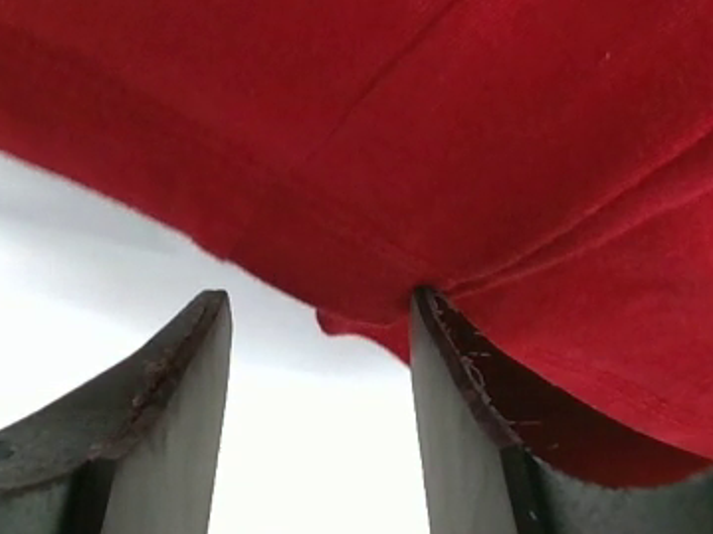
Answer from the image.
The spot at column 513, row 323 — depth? 15 cm.
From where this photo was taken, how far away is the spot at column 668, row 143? 11 cm.
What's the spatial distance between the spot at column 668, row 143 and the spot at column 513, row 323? 5 cm.
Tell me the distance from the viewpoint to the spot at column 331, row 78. 11 cm.
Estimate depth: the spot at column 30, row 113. 12 cm.
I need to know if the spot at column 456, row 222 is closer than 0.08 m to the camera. Nope.
